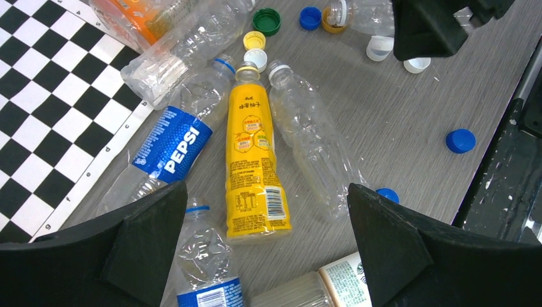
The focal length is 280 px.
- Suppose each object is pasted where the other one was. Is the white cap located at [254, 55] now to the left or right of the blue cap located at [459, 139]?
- Right
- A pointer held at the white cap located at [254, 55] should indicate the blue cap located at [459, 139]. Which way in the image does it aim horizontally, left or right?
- Right
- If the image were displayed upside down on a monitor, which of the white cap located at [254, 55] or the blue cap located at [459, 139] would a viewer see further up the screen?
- The blue cap
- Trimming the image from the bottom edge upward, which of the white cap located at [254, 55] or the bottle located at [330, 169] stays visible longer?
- The white cap
